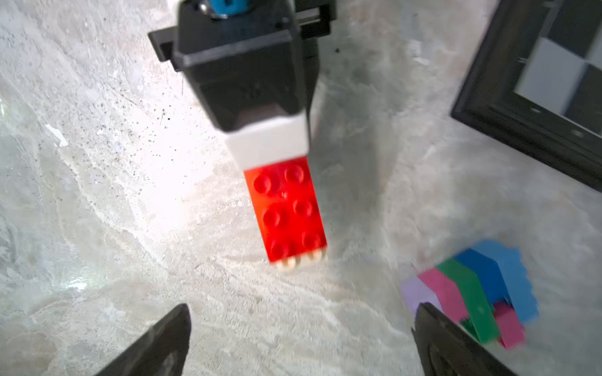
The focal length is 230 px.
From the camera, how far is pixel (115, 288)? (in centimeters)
around 21.4 cm

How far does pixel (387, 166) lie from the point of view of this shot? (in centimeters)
around 21.8 cm

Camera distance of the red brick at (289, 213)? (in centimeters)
around 13.8 cm

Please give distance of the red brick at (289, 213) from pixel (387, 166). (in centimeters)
around 12.4 cm

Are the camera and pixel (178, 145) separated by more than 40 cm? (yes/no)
no

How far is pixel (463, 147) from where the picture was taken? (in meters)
around 0.219 m

